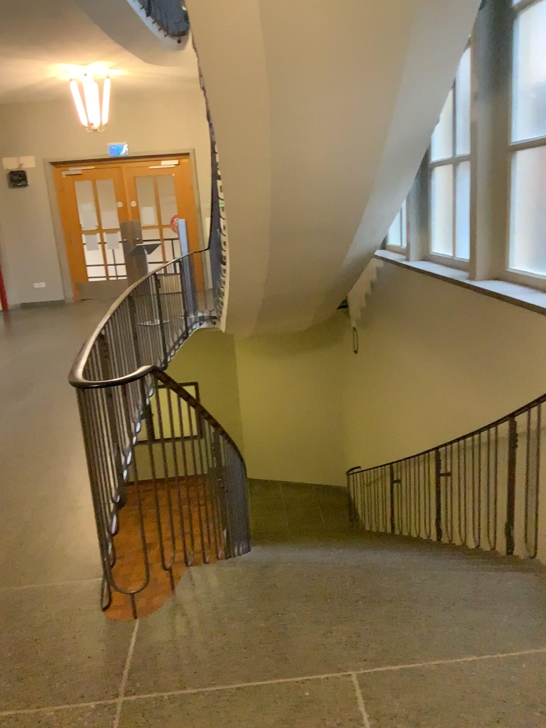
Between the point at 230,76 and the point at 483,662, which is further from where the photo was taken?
the point at 230,76

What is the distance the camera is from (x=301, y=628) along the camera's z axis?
82.7 inches

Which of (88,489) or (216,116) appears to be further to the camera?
(216,116)

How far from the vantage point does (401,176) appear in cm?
468

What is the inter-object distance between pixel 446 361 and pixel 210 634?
3.22 metres

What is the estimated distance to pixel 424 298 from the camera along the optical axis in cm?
496

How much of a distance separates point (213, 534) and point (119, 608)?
0.77m

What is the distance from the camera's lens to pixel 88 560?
2611mm

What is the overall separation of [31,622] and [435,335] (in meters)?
3.62

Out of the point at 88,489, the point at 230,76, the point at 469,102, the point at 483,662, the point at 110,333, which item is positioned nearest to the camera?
the point at 483,662

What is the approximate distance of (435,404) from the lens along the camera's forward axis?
4957 mm

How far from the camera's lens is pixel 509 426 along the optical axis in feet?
12.6

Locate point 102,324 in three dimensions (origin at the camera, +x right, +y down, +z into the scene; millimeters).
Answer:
(-1028, -193, 3660)

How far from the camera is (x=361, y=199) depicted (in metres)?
4.79

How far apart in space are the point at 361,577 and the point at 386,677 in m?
0.53

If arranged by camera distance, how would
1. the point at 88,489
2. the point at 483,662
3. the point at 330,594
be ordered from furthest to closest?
the point at 88,489 > the point at 330,594 > the point at 483,662

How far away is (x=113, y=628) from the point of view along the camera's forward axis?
2162 millimetres

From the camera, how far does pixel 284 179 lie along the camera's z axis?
4395mm

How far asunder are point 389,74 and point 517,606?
2.85 meters

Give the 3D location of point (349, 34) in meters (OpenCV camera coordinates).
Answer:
(0.41, -1.68, 3.14)

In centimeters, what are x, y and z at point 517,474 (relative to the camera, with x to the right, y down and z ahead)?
(150, 72, 368)

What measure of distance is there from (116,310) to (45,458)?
1.03 meters

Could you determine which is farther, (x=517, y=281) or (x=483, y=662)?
(x=517, y=281)
